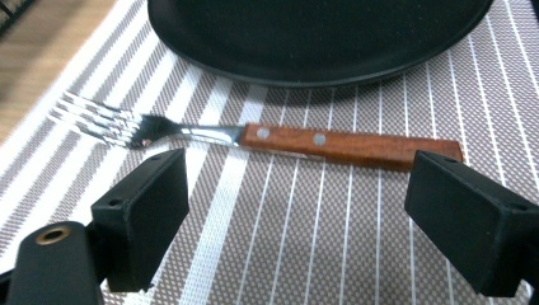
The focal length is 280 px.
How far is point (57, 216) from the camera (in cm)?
13.8
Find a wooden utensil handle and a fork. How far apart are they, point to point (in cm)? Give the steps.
Wooden utensil handle: at (361, 149), depth ≈ 12.8 cm
Fork: at (123, 128), depth ≈ 16.0 cm
Gap in the image plane ≈ 12.8 cm
Depth gap = 16.0 − 12.8 = 3.2 cm
Straight-line distance = √(gap in the image plane² + depth gap²) = √(12.8² + 3.2²) = 13.2 cm
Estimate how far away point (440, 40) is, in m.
0.137
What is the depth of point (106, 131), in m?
0.161
